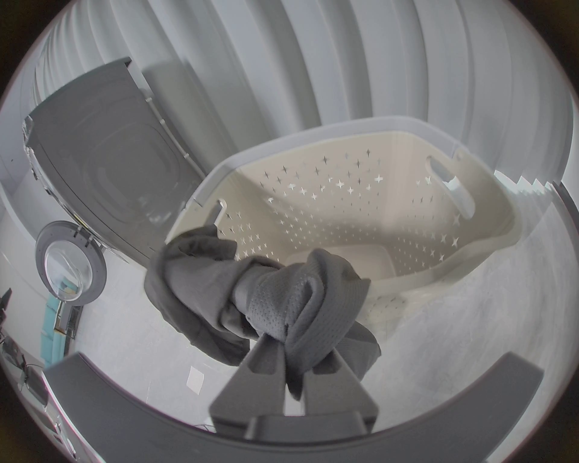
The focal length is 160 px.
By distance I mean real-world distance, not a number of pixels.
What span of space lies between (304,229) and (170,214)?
43.8cm

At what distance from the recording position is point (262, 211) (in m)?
0.37

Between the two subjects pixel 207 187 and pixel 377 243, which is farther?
pixel 377 243

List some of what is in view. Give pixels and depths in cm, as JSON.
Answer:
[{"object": "cloth", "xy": [199, 286], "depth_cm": 11.0}]

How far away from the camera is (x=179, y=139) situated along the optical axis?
1.514 ft

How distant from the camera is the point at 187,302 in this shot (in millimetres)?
108

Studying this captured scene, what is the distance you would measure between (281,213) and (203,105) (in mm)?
559

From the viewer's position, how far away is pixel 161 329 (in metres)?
0.49

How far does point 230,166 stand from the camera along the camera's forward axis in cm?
28.8

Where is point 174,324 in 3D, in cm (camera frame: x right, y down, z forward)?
(-11.2, 9.1, 11.5)

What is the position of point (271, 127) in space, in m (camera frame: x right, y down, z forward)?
(-0.075, -0.399, 0.538)

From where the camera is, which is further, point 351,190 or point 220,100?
point 220,100

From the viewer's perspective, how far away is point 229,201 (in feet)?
0.98

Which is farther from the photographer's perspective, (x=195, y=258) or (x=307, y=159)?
(x=307, y=159)

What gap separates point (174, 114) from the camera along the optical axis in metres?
0.43

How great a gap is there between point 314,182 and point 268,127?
41.0 centimetres

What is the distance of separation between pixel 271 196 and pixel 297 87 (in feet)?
1.22

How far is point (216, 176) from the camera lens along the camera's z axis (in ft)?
0.89
